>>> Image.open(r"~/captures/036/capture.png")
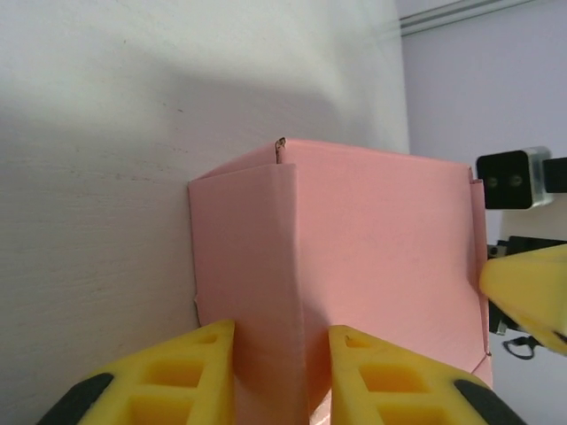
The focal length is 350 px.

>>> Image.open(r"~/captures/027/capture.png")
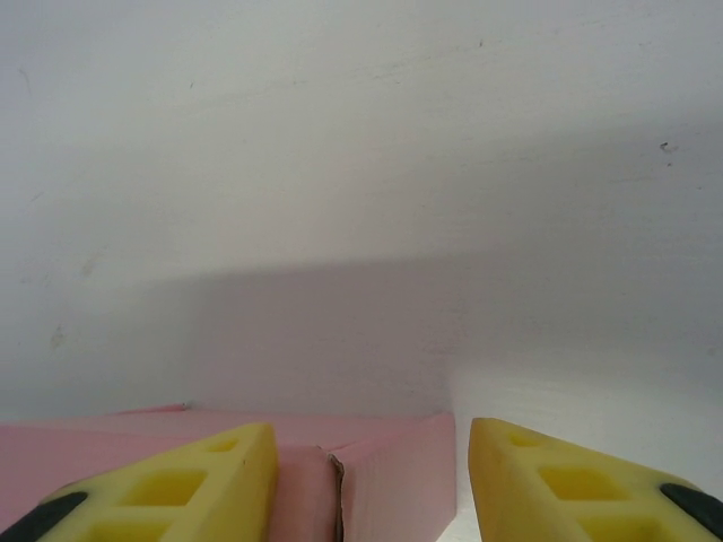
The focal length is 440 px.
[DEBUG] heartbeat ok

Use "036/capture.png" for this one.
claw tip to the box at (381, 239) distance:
0.045 m.
